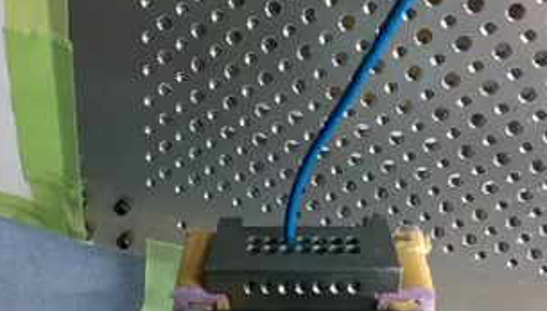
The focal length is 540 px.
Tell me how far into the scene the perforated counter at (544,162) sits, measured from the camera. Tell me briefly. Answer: Roughly 29.8 cm from the viewpoint.
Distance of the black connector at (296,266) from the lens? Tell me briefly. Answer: It's 11.0 cm away.
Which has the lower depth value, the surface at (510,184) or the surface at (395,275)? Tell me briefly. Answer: The closer one is the surface at (395,275).
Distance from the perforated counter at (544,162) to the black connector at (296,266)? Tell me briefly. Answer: It comes to 24.0 cm.
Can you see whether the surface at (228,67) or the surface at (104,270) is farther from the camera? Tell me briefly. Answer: The surface at (104,270) is deeper.
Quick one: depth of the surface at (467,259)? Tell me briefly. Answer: It's 34.0 cm away.
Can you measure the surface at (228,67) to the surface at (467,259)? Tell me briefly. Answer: About 19.2 cm apart.
